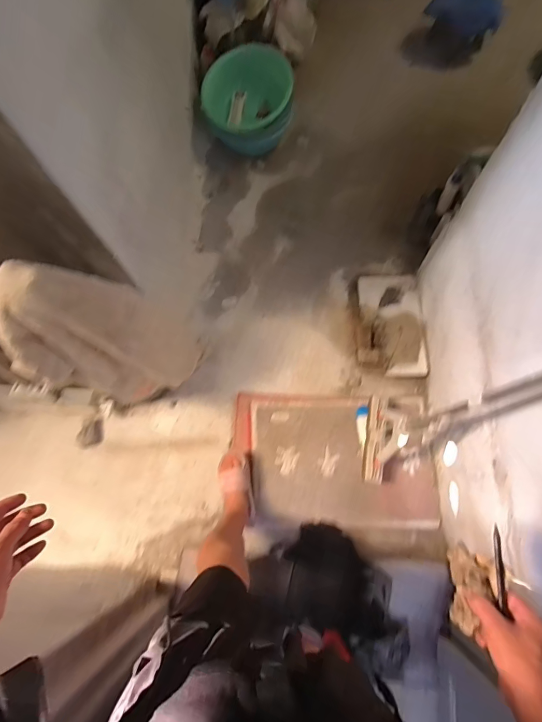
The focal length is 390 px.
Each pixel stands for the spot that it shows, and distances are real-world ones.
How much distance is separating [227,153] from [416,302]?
3.323 ft

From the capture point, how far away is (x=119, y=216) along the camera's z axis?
94.3 centimetres

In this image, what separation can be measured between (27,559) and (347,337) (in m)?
1.14

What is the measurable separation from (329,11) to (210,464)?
2259 mm

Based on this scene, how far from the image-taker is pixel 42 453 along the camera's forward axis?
127.9 cm

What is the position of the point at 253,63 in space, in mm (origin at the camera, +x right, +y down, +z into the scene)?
(-70, -1158, 1503)

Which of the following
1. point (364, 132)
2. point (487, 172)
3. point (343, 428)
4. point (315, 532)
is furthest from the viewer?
point (364, 132)

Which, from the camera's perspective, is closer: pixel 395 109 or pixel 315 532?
pixel 315 532

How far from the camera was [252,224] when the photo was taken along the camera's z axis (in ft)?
5.11

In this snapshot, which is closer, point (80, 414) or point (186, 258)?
point (80, 414)

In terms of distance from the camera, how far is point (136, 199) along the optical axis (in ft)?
3.32

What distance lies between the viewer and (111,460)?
126.6 cm

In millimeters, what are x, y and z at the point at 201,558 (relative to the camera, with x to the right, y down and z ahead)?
(-142, 405, 794)

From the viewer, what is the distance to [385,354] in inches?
53.03

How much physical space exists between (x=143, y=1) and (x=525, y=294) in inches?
47.28

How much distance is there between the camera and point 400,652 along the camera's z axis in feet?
3.35

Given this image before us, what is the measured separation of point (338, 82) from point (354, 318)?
1.26m

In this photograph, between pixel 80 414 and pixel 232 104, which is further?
pixel 232 104

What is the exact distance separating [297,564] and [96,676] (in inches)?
23.44

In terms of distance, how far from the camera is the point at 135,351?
39.70 inches

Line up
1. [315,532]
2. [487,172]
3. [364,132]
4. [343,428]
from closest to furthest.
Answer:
[487,172]
[315,532]
[343,428]
[364,132]

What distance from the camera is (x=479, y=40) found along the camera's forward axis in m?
1.73

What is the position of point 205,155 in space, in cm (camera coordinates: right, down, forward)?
(-27.7, -87.6, 164.8)
